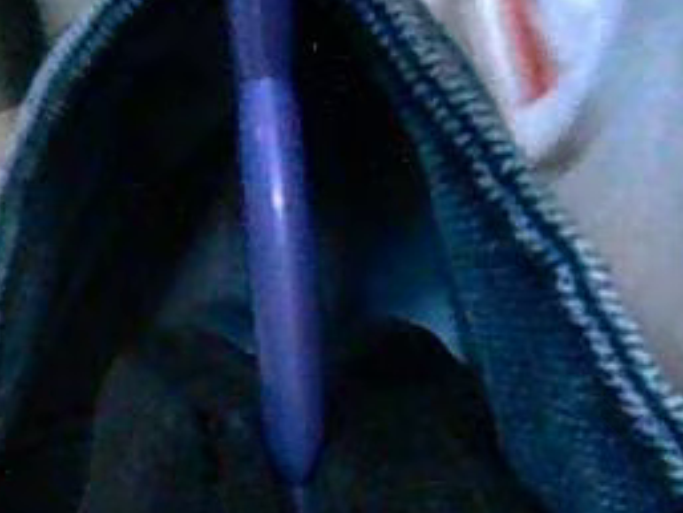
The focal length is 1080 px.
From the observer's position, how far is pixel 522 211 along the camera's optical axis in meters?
0.073

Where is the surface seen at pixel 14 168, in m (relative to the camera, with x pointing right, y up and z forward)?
(-0.029, 0.008, 0.094)

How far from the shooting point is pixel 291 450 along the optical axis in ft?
0.236

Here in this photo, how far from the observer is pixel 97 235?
10.3 centimetres

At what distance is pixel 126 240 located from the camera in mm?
105

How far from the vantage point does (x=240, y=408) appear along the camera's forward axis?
0.074m

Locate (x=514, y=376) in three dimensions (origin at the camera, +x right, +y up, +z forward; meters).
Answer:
(0.012, -0.008, 0.075)

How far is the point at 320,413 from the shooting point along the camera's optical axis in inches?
2.89

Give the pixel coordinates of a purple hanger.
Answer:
(259, 73)

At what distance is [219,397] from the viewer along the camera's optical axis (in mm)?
74

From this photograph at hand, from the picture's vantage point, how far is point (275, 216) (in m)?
0.076
